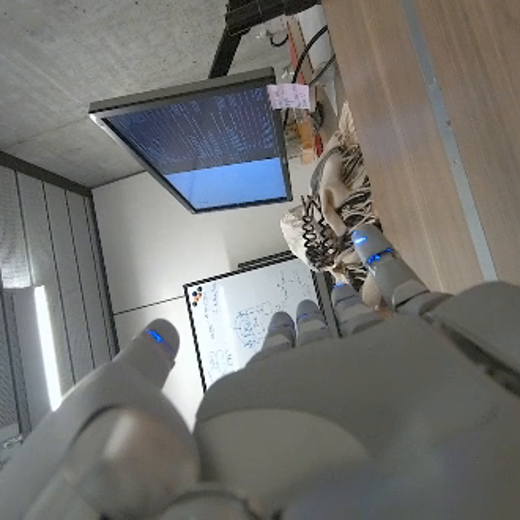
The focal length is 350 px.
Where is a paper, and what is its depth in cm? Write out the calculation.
Location: (289, 95)
Edges: (270, 96), (309, 96)
Size in the image = 309 - 270 = 39 px
True size ≈ 7.4 cm
Distance from the camera = focal length * true size / size in the image = 350 * 7.4 / 39 = 66.4 cm
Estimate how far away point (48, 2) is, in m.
1.075
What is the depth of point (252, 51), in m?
1.554
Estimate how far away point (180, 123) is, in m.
0.739
